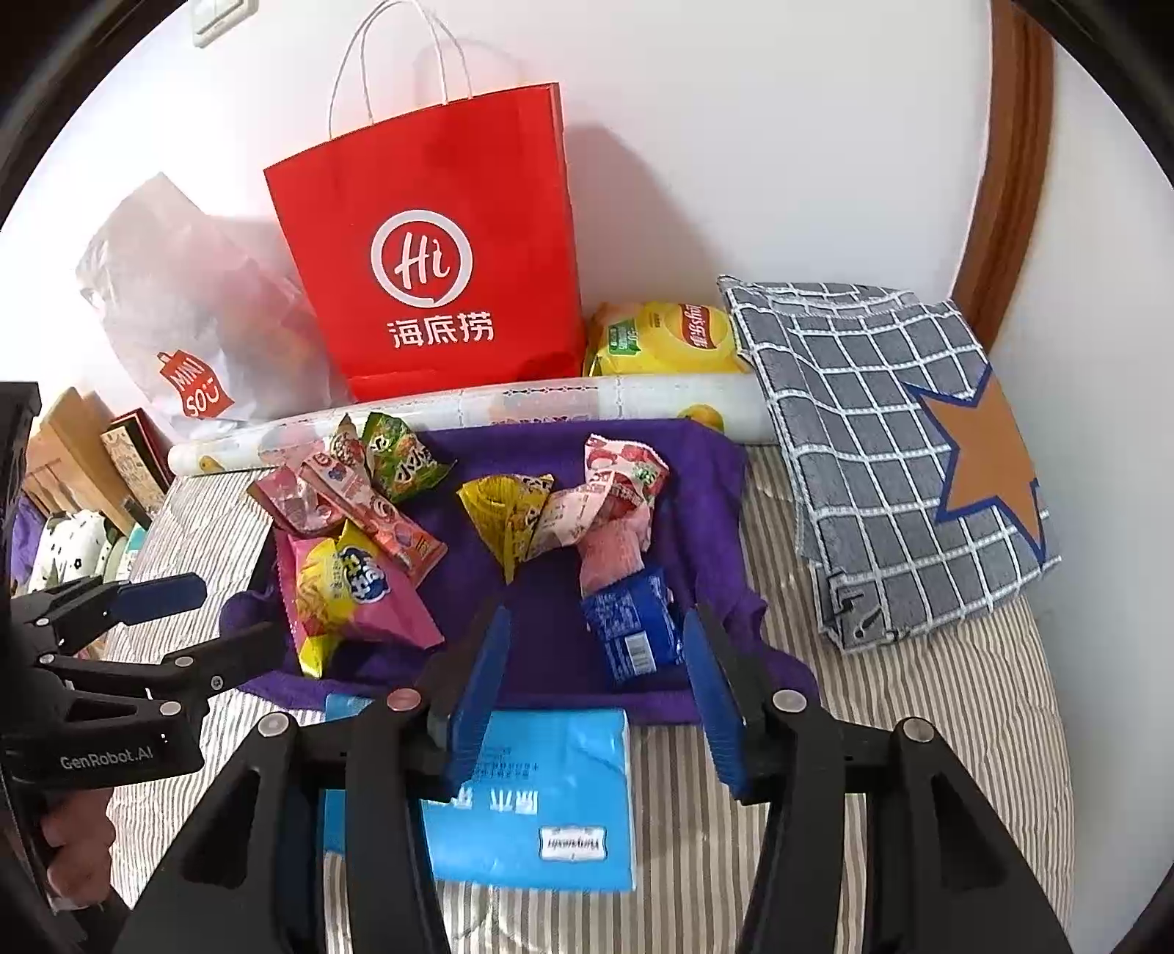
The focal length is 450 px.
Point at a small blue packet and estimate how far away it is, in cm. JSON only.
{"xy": [631, 624], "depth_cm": 23.8}
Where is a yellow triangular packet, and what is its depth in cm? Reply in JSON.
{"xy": [506, 514], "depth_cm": 26.6}
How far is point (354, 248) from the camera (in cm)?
27.1
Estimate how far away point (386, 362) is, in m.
0.36
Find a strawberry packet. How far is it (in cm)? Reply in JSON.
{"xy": [624, 470], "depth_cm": 30.3}
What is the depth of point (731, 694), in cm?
8.1
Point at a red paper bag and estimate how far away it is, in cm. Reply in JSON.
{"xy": [440, 257], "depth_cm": 28.4}
